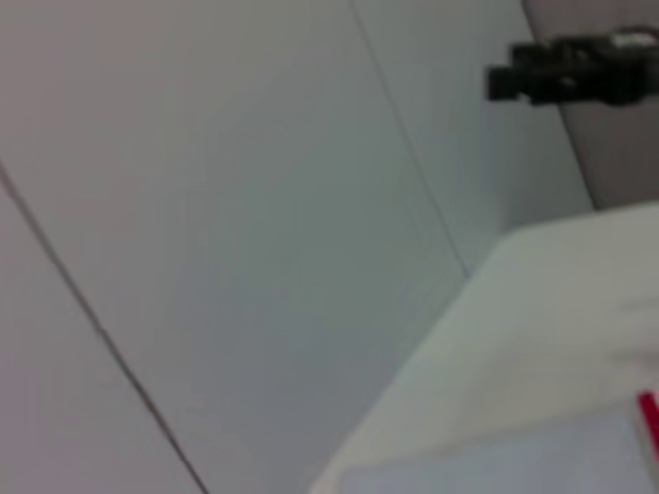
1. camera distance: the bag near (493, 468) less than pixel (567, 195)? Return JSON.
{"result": true}
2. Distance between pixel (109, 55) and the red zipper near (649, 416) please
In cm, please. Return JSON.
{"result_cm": 39.9}
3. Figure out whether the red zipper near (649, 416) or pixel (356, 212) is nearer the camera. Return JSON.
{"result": "red zipper near (649, 416)"}
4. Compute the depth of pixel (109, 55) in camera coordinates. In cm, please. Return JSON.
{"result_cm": 40.0}
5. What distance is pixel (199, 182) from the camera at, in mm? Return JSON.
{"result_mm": 434}
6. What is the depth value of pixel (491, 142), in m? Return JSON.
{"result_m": 0.727}
